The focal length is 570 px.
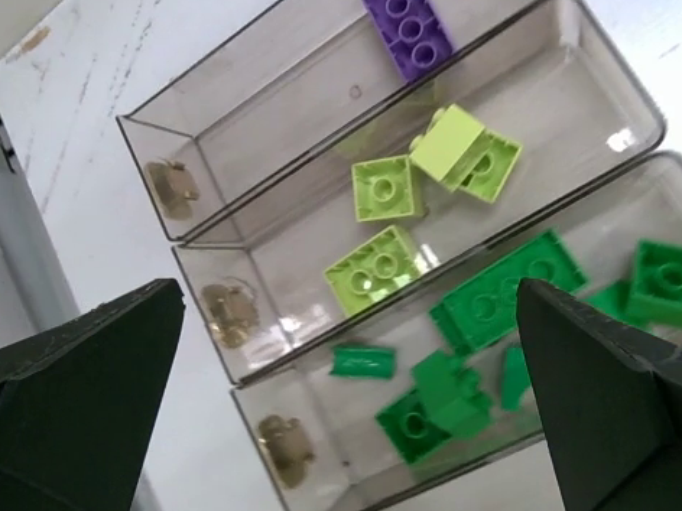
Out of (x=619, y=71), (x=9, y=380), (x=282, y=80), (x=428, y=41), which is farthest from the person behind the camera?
(x=282, y=80)

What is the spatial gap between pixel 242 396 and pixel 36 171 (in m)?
0.26

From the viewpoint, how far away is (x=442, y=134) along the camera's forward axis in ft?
0.82

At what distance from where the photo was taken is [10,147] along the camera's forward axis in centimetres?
46.2

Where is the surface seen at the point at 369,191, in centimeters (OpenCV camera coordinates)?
(1.6, -3.5, 30.5)

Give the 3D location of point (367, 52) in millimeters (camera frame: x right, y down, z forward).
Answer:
(16, -117, 321)

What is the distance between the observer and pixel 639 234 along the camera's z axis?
0.27 metres

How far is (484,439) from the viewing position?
0.861 ft

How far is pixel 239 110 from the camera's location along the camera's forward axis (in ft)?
1.16

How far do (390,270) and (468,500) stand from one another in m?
0.13

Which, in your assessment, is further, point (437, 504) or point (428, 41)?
point (437, 504)

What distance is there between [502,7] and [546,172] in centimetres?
9.2

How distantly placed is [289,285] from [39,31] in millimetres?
274

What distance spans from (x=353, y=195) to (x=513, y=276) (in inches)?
4.12

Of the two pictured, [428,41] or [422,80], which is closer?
[422,80]

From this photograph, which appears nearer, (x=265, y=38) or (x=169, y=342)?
(x=169, y=342)

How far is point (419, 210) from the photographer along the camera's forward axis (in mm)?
296

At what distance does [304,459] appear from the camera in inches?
11.85

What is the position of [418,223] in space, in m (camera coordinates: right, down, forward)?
(0.043, -0.018, 0.310)

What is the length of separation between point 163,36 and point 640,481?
0.38 metres

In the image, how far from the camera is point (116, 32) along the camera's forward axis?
15.53 inches

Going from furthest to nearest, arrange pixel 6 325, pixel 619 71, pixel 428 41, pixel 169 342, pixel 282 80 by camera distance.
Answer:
pixel 6 325
pixel 282 80
pixel 428 41
pixel 619 71
pixel 169 342

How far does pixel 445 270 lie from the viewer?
24.6 cm
